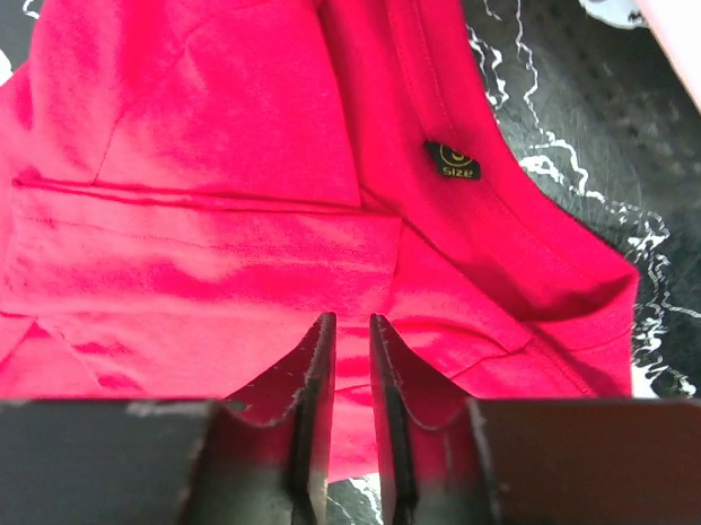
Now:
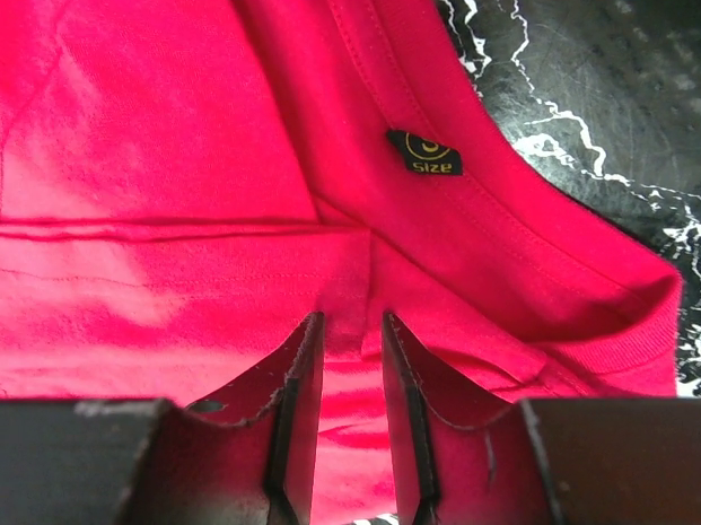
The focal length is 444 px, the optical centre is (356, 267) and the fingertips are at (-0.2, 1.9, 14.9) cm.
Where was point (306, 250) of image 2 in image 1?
[349, 230]
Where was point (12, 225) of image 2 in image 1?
[106, 188]
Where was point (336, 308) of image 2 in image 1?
[366, 281]
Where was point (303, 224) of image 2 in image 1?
[349, 208]
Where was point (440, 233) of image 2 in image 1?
[457, 225]
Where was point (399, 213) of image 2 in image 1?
[426, 206]
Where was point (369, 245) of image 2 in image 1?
[399, 231]
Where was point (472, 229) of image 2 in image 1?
[482, 225]
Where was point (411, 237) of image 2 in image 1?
[433, 227]
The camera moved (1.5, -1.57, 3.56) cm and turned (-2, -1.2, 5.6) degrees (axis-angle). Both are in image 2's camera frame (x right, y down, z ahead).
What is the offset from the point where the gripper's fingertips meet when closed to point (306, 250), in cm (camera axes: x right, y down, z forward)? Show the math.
Match in image 1: (349, 230)
Lens distortion: small
Without the rotation = (349, 230) rotated by (2, 1.2, -5.6) degrees = (354, 215)
Parallax in x = 354 - 306 = 48 px
Pixels from centre = 354 - 356 = -2 px
Depth = (focal length · move right - pixels from centre · move ahead) / parallax = (444 · 1.5 - (-2) · 3.56) / 48 = (666 - (-7.12)) / 48 = 673.12 / 48 = 14.0 cm
Right of the camera = (x - centre x) · depth / focal length = (306 - 356) · 14.0 / 444 = -1.6 cm
Down from the camera = (y - centre y) · depth / focal length = (250 - 267) · 14.0 / 444 = -0.5 cm
Offset = (right, down, depth) - fingertips = (-1.6, -0.5, 14.0) - (-0.2, 1.9, 14.9) = (-1.4, -2.4, -0.9) cm
Is that point where the fingertips would close? no
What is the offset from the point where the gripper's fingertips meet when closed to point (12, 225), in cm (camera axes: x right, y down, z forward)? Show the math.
Match in image 1: (106, 188)
Lens distortion: small
Without the rotation = (106, 188) rotated by (2, 1.2, -5.6) degrees = (109, 197)
Parallax in x = 109 - 12 = 97 px
Pixels from centre = 109 - 356 = -247 px
Depth = (focal length · move right - pixels from centre · move ahead) / parallax = (444 · 1.5 - (-247) · 3.56) / 97 = (666 - (-879.32)) / 97 = 1545.32 / 97 = 15.9 cm
Right of the camera ≈ -12.5 cm
Down from the camera ≈ -1.6 cm
Offset = (right, down, depth) - fingertips = (-12.5, -1.6, 15.9) - (-0.2, 1.9, 14.9) = (-12.3, -3.5, 1.0) cm
Is that point where the fingertips would close? no
